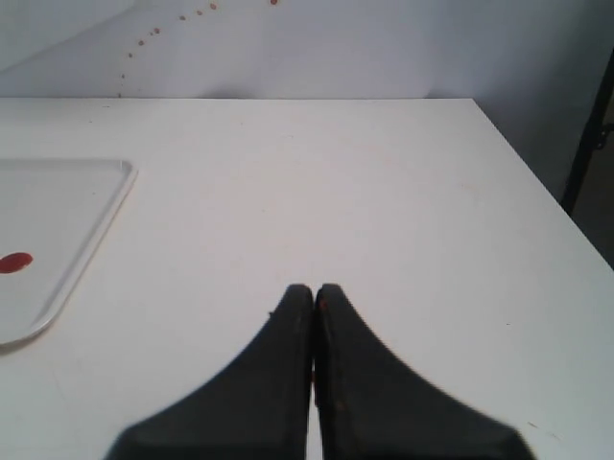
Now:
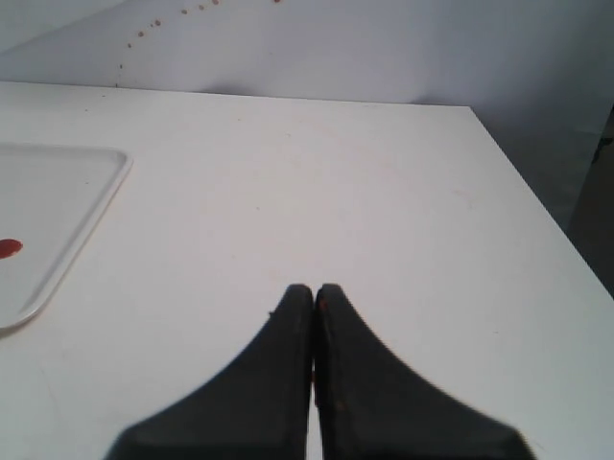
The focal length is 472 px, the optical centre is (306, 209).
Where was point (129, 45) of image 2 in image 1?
[130, 54]
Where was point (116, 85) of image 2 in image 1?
[118, 95]
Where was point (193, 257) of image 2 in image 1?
[201, 262]
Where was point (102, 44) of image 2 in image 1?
[102, 55]
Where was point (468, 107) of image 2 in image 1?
[471, 99]
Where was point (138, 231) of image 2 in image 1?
[146, 238]
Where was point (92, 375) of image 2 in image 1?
[106, 383]
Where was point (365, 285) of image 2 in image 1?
[373, 282]
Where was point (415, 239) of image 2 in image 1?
[423, 233]
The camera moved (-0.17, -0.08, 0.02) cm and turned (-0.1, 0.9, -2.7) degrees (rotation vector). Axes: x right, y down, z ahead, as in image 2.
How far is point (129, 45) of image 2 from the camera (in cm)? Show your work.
Same point in image 1: (130, 54)
Lens distortion: small
Without the rotation = (130, 54) rotated by (0.1, -0.9, 2.7) degrees = (129, 44)
Parallax in y = 44 - 45 = -1 px, too small to triangulate
Estimated depth ≈ 65.2 cm
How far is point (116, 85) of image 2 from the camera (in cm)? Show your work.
Same point in image 1: (118, 95)
Lens distortion: small
Without the rotation = (118, 95) rotated by (0.1, -0.9, 2.7) degrees = (115, 84)
Parallax in x = 115 - 116 = -1 px, too small to triangulate
Estimated depth ≈ 68.6 cm
